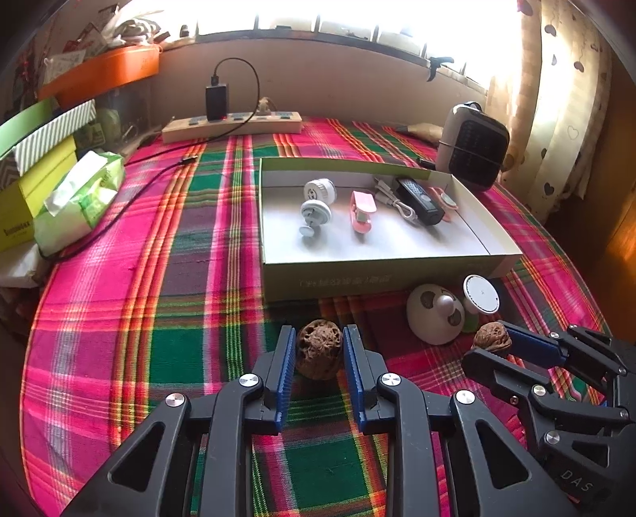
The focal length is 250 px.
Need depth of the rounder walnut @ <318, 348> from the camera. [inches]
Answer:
3.9 inches, roughly.
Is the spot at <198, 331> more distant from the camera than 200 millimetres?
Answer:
No
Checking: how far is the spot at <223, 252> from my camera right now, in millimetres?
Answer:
Roughly 182 millimetres from the viewpoint.
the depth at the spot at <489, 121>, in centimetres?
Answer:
Around 26.3 centimetres.
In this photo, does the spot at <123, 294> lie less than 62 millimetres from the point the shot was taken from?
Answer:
No
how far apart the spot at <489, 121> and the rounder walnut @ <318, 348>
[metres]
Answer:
Just about 0.394 metres.
